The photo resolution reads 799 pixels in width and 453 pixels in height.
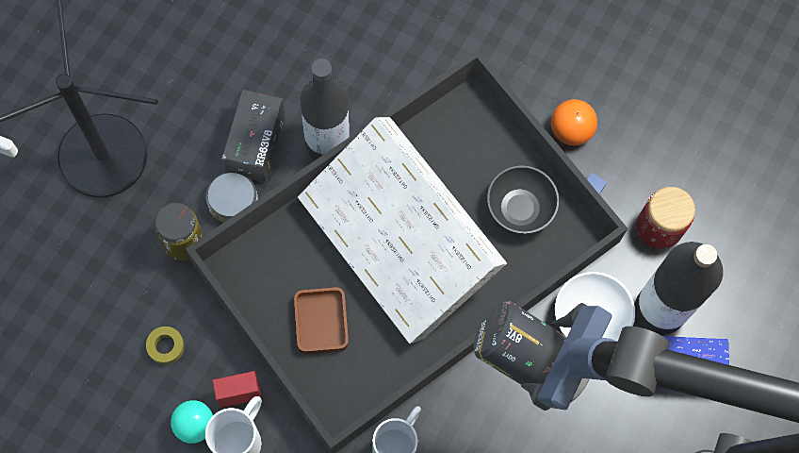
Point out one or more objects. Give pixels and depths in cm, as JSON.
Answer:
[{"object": "can", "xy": [230, 194], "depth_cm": 217.7}]

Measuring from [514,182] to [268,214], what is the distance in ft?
1.384

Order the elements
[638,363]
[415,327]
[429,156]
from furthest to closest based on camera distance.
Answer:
[429,156] → [415,327] → [638,363]

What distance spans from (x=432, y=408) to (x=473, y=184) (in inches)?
15.39

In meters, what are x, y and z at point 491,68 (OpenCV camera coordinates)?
(0.156, -0.269, 2.216)

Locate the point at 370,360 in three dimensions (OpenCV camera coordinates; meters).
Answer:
(-0.047, 0.219, 2.126)

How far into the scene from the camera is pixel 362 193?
211.2cm

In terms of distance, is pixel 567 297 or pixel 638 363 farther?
pixel 567 297

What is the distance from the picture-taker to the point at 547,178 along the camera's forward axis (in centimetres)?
218.5

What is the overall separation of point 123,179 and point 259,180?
8.99 inches

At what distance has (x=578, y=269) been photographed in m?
2.147

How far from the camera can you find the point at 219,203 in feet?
7.125

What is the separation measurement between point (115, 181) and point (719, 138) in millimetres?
1042

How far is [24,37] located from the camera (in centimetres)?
229.7

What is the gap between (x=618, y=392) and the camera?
2.122 meters

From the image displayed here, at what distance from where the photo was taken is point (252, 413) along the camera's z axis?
2068 millimetres

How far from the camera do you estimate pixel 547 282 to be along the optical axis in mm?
2100
